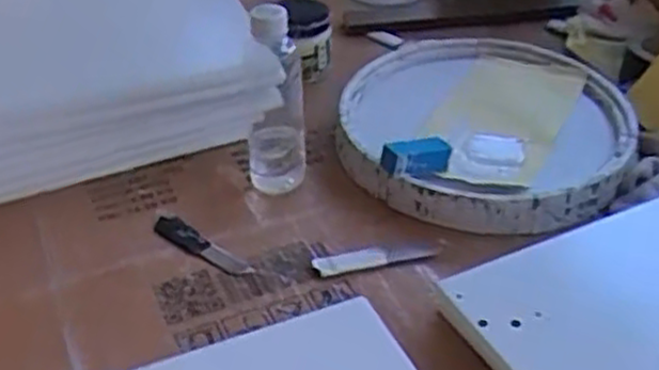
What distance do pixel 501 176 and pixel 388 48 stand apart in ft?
0.860

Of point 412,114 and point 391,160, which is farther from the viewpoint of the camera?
point 412,114

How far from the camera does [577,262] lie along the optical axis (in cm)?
70.8

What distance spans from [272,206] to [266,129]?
0.074 metres

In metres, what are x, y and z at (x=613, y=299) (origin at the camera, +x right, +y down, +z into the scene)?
(0.246, 0.099, 0.724)

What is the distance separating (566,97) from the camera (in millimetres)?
836

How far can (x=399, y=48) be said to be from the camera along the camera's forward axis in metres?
0.909

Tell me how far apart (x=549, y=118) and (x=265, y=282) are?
1.127ft

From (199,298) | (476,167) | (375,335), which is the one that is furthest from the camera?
(476,167)

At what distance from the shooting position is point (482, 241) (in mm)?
715

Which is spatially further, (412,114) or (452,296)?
(412,114)

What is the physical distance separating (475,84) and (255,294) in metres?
0.349

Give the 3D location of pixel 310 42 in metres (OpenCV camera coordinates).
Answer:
(-0.021, -0.153, 0.865)

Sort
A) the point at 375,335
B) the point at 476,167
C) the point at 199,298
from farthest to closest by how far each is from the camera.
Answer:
1. the point at 476,167
2. the point at 199,298
3. the point at 375,335

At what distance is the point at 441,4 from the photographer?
3.303 ft

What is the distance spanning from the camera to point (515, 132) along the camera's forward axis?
0.808 m

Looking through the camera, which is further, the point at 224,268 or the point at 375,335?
the point at 224,268

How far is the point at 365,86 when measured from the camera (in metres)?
0.869

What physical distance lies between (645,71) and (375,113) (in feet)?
0.871

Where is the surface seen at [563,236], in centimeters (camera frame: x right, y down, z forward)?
(19.3, 4.2, 68.8)

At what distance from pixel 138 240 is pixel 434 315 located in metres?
0.271

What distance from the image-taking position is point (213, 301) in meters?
0.673

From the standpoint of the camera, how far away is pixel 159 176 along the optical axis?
79.2 centimetres
